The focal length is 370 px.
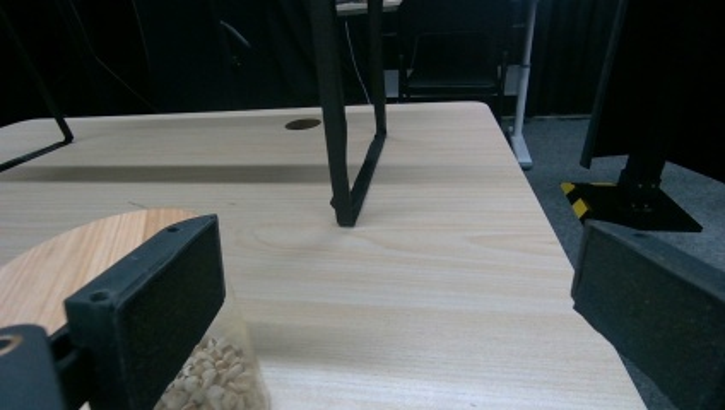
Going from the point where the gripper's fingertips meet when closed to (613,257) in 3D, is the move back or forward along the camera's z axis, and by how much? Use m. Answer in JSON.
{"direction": "back", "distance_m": 0.032}

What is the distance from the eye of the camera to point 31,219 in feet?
1.07

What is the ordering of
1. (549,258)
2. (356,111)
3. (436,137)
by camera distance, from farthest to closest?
(356,111), (436,137), (549,258)

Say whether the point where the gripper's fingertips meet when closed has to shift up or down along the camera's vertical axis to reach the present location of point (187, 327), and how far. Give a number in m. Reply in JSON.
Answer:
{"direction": "down", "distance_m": 0.019}

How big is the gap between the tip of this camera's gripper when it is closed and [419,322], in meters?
0.10

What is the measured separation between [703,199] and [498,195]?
156.2 cm

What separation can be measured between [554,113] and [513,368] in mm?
2357

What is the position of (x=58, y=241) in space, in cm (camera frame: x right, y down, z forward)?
(-10.2, 1.3, 12.4)

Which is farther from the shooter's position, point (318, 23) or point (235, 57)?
point (235, 57)

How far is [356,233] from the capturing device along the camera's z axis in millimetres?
266

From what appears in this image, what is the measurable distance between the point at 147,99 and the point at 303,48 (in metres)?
0.93

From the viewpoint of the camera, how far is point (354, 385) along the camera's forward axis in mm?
163

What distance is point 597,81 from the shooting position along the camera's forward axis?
6.778ft

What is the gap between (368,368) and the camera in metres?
0.17

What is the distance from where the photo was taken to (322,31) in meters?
0.21

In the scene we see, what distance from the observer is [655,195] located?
1.26 m

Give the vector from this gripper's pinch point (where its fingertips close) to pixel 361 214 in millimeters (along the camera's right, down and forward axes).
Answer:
(-9, 1, 176)

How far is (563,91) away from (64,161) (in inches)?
91.38

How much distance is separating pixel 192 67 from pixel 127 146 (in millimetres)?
1371

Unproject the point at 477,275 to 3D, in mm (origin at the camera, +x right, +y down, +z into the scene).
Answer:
(68, 42, 217)

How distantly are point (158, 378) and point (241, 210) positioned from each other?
0.25 meters

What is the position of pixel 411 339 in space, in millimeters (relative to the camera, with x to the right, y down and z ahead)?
(24, 66, 183)

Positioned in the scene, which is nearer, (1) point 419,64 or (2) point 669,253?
(2) point 669,253

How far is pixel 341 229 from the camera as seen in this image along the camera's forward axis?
0.27 metres

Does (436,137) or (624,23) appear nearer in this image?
(436,137)

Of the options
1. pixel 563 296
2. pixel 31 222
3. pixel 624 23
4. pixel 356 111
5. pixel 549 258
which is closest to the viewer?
pixel 563 296

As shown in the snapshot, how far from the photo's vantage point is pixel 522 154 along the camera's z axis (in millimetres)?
1741
